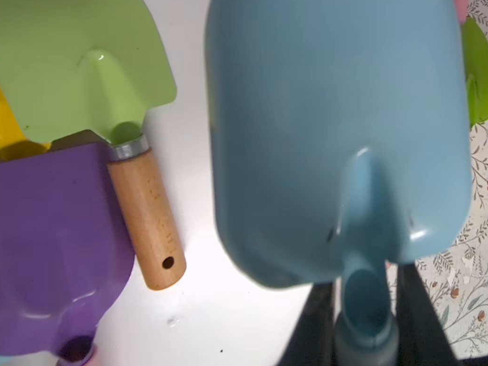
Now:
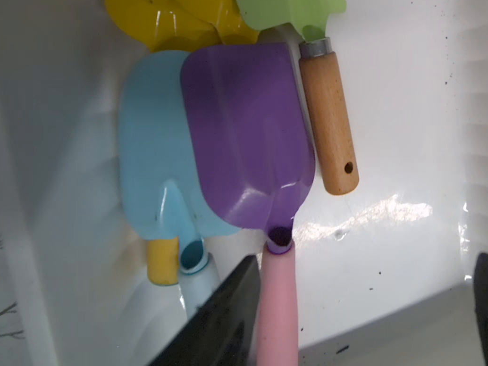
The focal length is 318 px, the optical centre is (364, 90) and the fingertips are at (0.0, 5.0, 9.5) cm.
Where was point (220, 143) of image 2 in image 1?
out of view
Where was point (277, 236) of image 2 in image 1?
[74, 349]
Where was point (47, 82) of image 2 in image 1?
out of view
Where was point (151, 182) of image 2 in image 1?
out of view
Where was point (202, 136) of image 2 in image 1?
out of view
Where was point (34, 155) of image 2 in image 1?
out of view
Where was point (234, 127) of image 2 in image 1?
[4, 255]
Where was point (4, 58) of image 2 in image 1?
out of view
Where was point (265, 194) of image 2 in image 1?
[48, 315]
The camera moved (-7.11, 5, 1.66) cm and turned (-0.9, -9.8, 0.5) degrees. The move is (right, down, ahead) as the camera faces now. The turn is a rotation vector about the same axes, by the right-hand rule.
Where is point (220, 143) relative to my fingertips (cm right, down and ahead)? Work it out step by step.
In image 1: out of view, so can't triangulate
Depth ~ 14.9 cm
Right of the camera ~ -6.8 cm
Down from the camera ~ 2.3 cm
From the fingertips = (right, down, depth) - fingertips = (-6.8, 2.3, 14.9) - (0.0, 5.0, 9.5) = (-6.8, -2.7, 5.4) cm
Between the fingers? no
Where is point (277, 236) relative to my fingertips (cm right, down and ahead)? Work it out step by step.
In image 1: (74, 349)
Lens distortion: small
Without the rotation = (74, 349) rotated by (0.9, 9.8, -0.5) degrees = (165, 312)
Parallax in x = 165 - 277 = -112 px
Pixels from centre = 165 - 364 = -199 px
Depth = (focal length * move right - pixels from centre * move ahead) / parallax = (318 * (-7.11) - (-199) * 1.66) / (-112) = (-2260.98 - (-330.34)) / (-112) = -1930.64 / (-112) = 17.2 cm
Right of the camera ~ -4.7 cm
Down from the camera ~ 7.4 cm
From the fingertips = (right, down, depth) - fingertips = (-4.7, 7.4, 17.2) - (0.0, 5.0, 9.5) = (-4.7, 2.4, 7.7) cm
Between the fingers? no
